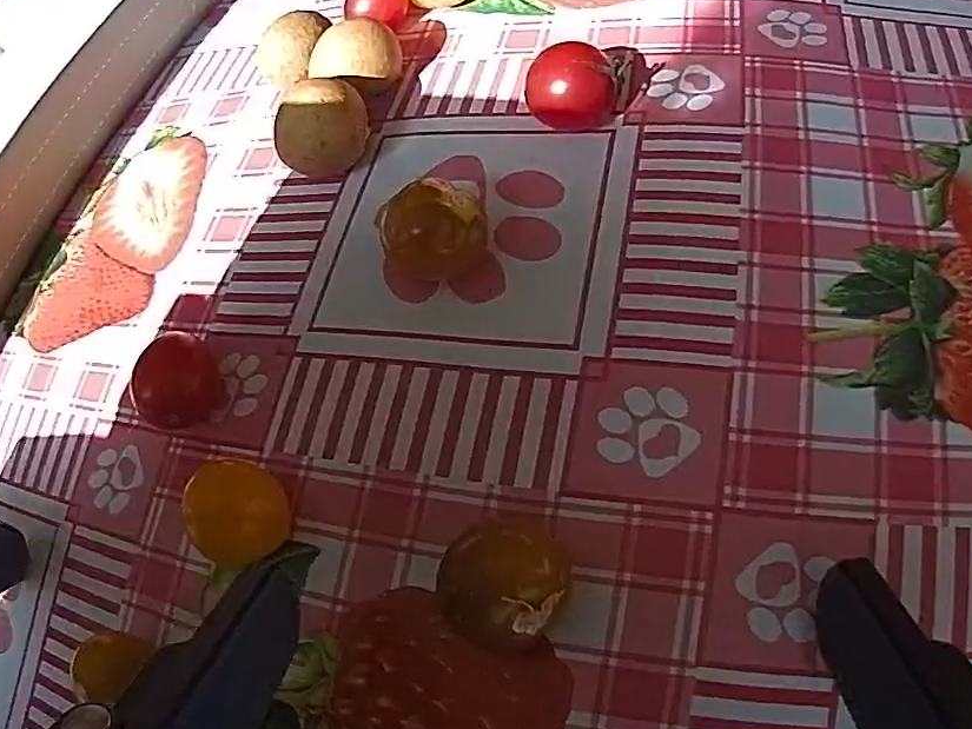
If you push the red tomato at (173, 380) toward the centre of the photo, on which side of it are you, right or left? left
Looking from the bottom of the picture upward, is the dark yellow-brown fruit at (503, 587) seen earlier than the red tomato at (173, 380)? yes
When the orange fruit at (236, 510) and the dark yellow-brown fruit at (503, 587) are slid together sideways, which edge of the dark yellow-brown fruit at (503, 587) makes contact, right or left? left
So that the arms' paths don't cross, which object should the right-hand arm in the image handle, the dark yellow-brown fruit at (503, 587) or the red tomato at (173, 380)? the dark yellow-brown fruit
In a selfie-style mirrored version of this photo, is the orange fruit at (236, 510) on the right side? yes
